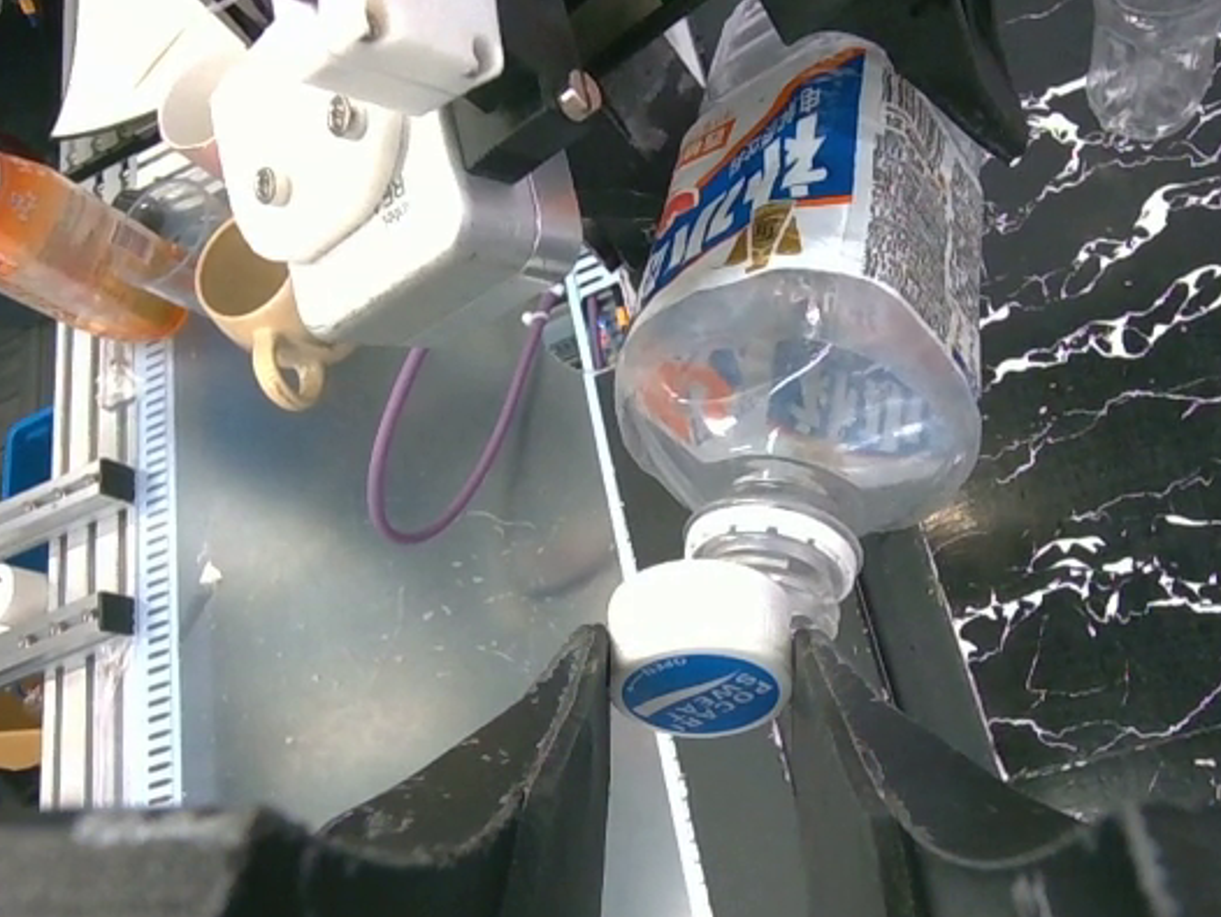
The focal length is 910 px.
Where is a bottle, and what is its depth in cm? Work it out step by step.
Location: (797, 384)
Endpoints: (621, 363), (976, 374)
Apparent size = sqrt((976 - 621)**2 + (374 - 363)**2) = 355 px
True size ~ 6.9 cm
Depth = focal length * true size / apparent size = 910 * 6.9 / 355 = 17.7 cm
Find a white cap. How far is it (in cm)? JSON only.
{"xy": [699, 627], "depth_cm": 13.1}
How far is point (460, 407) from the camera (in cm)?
61.4
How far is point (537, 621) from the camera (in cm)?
55.0
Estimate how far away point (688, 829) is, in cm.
48.6
